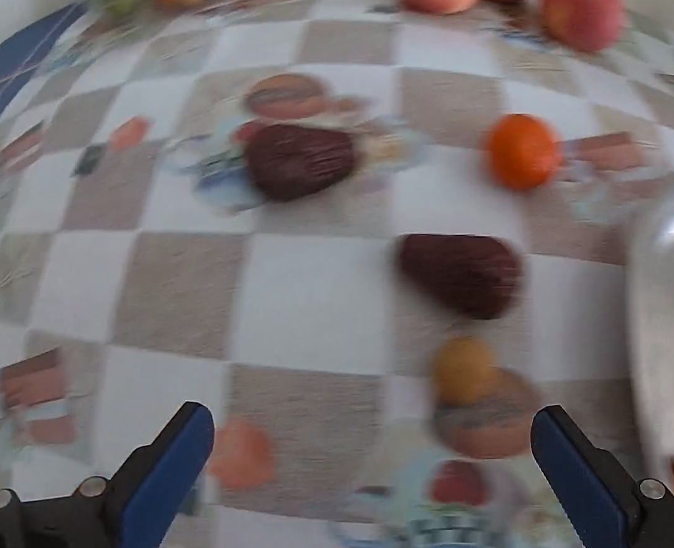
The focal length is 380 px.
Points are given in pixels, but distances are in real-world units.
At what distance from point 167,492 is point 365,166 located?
0.17m

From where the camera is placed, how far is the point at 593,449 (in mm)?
71

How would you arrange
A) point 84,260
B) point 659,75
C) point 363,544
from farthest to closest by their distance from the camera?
point 659,75
point 84,260
point 363,544

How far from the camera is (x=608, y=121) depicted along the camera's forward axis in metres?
0.20

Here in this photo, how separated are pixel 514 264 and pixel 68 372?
0.701 feet

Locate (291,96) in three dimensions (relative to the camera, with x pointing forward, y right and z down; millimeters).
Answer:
(211, -29, -106)

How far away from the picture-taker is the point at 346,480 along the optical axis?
5.29 inches

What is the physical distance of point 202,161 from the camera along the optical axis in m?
0.20

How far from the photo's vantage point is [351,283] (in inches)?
6.58

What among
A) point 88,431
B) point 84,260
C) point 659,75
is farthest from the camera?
point 659,75

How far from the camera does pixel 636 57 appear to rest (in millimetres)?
246

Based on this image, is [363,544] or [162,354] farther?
[162,354]

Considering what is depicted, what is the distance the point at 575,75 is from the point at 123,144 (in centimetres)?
31.6

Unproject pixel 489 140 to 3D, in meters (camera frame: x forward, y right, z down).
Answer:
(0.168, 0.073, -0.066)

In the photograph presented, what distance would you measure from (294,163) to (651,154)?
0.23m

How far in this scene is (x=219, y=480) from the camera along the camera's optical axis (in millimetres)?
135

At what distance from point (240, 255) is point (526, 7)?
34.5cm

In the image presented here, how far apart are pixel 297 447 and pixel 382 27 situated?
26.9 centimetres

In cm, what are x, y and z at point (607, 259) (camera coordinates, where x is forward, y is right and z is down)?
(16.6, 14.1, -0.9)

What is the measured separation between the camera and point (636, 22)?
263 millimetres

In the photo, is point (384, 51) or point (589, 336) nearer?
point (589, 336)

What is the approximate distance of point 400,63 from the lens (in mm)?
217

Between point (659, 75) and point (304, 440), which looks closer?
point (304, 440)
